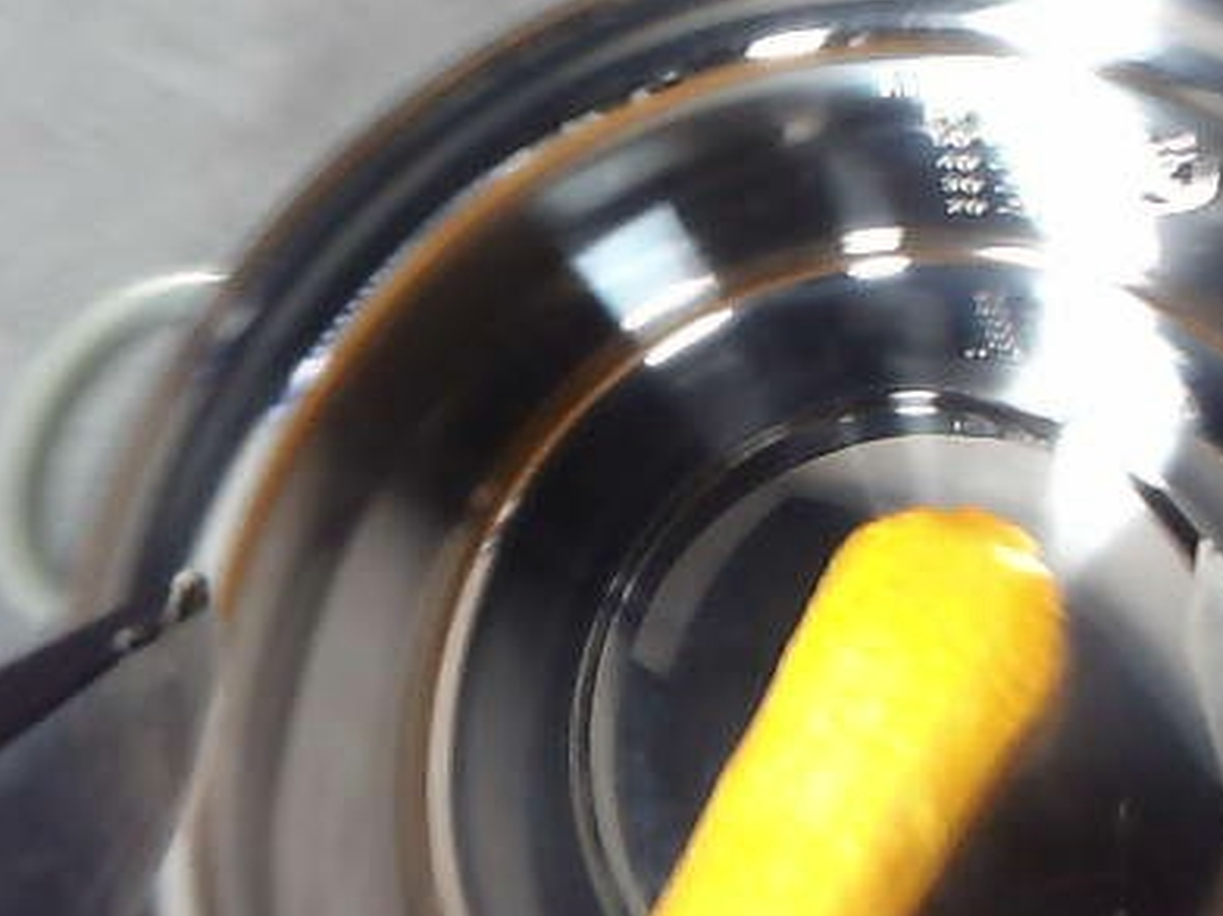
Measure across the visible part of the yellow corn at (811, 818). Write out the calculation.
Actual size ≈ 3.9 cm
Opposite edges: (721, 772), (935, 881)
Apparent size = √((935 − 721)² + (881 − 772)²) = 240 px
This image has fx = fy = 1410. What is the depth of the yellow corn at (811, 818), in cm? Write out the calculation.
Depth = focal length × actual size ÷ apparent size = 1410 × 3.9 ÷ 240 = 22.9 cm
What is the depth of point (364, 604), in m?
0.257
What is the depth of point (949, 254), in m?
0.276
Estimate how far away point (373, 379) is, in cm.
24.8
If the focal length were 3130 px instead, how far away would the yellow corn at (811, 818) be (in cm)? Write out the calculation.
Depth = focal length × actual size ÷ apparent size = 3130 × 3.9 ÷ 240 = 50.9 cm
